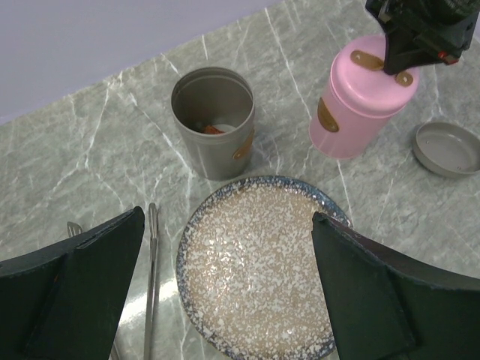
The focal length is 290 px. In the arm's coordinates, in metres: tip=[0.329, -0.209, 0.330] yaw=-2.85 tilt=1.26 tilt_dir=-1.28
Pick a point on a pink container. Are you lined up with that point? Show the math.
Pink container: at (361, 99)
Going straight down, the gripper lands at: (234, 270)
Offset right in the image ≈ 0.152 m
Offset up in the image ≈ 0.186 m
Image right, in the arm's axes = (cos(yaw), sin(yaw)) = (cos(-2.85), sin(-2.85)) = (-0.958, -0.287)
Image up, in the arm's axes = (-sin(yaw), cos(yaw)) = (0.287, -0.958)
Move = offset right × image right + offset up × image up = 0.152 × (-0.958, -0.287) + 0.186 × (0.287, -0.958) = (-0.092, -0.222) m
Goal = tip + move = (0.329, -0.209) + (-0.092, -0.222) = (0.237, -0.431) m
Length of the move = √((-0.092)² + (-0.222)²) = 0.240 m
Lined up (within 0.02 m)? 0.240 ≥ 0.02, so no
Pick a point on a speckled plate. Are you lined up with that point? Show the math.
Speckled plate: at (249, 279)
Going straight down, the gripper lands at: (234, 270)
Offset right in the image ≈ 0.022 m
Offset up in the image ≈ -0.013 m
Image right, in the arm's axes = (cos(yaw), sin(yaw)) = (cos(-2.85), sin(-2.85)) = (-0.958, -0.287)
Image up, in the arm's axes = (-sin(yaw), cos(yaw)) = (0.287, -0.958)
Move = offset right × image right + offset up × image up = 0.022 × (-0.958, -0.287) + (-0.013) × (0.287, -0.958) = (-0.025, 0.006) m
Goal = tip + move = (0.329, -0.209) + (-0.025, 0.006) = (0.304, -0.203) m
Length of the move = √((-0.025)² + 0.006²) = 0.026 m
Lined up (within 0.02 m)? 0.026 ≥ 0.02, so no
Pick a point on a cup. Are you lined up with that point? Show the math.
Cup: at (212, 97)
Going straight down, the gripper lands at: (234, 270)
Offset right in the image ≈ -0.035 m
Offset up in the image ≈ 0.236 m
Image right, in the arm's axes = (cos(yaw), sin(yaw)) = (cos(-2.85), sin(-2.85)) = (-0.958, -0.287)
Image up, in the arm's axes = (-sin(yaw), cos(yaw)) = (0.287, -0.958)
Move = offset right × image right + offset up × image up = -0.035 × (-0.958, -0.287) + 0.236 × (0.287, -0.958) = (0.101, -0.216) m
Goal = tip + move = (0.329, -0.209) + (0.101, -0.216) = (0.430, -0.425) m
Length of the move = √(0.101² + (-0.216)²) = 0.238 m
Lined up (within 0.02 m)? 0.238 ≥ 0.02, so no
